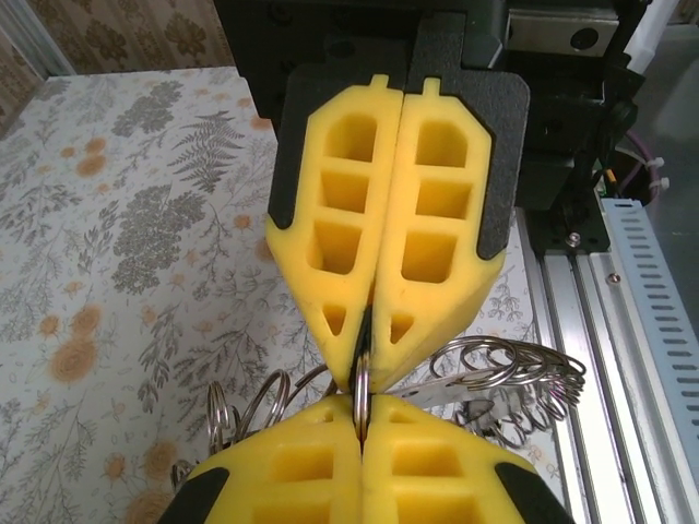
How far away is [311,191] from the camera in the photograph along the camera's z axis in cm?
9.1

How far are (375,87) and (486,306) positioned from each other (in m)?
0.332

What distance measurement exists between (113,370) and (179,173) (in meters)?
0.256

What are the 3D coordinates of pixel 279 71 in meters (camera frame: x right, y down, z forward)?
(-0.020, -0.053, 0.116)

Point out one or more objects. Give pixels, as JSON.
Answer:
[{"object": "flat silvery strip", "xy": [437, 385]}, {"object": "ring", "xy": [362, 385]}]

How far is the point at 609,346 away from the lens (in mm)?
361

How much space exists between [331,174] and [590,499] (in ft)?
1.091

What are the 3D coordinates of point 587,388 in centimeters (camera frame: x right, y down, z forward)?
(19.1, 10.2, 34.5)

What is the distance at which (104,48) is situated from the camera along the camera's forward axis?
2.343 feet

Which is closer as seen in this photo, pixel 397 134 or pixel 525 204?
pixel 397 134

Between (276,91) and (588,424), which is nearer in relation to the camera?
(276,91)

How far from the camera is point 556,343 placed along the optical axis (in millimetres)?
370

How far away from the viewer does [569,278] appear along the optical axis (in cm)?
40.2

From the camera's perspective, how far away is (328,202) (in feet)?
0.321

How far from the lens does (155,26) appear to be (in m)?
0.674

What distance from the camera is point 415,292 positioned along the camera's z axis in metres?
0.085

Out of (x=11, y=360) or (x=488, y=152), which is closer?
(x=488, y=152)

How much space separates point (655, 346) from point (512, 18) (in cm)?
35.9
